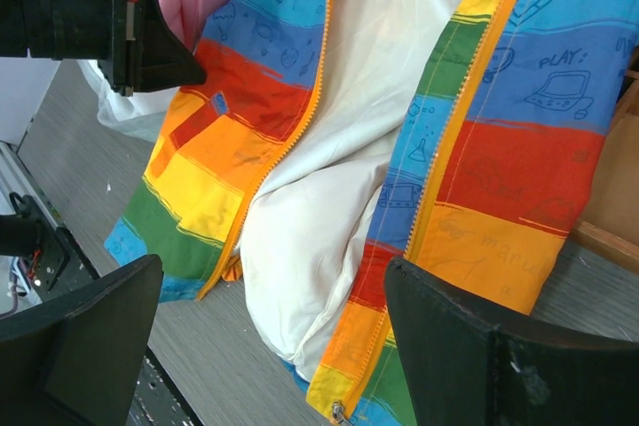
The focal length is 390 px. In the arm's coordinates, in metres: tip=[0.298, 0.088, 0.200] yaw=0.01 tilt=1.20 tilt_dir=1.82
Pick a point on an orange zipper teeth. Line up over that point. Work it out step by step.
Orange zipper teeth: at (304, 124)
Spot straight below the gripper: (394, 292)
Offset right in the image ≈ -0.049 m
Offset up in the image ≈ 0.134 m
Image right, in the arm's axes = (cos(yaw), sin(yaw)) = (cos(0.01), sin(0.01)) = (1.000, 0.010)
Image up, in the arm's axes = (-sin(yaw), cos(yaw)) = (-0.010, 1.000)
Move = offset right · image right + offset up · image up = -0.049 · (1.000, 0.010) + 0.134 · (-0.010, 1.000) = (-0.050, 0.134) m
New position = tip + move = (0.298, 0.088) + (-0.050, 0.134) = (0.248, 0.222) m
Distance to move = √((-0.050)² + 0.134²) = 0.143 m
Lined up to begin with (within 0.02 m)? 0.143 ≥ 0.02, so no
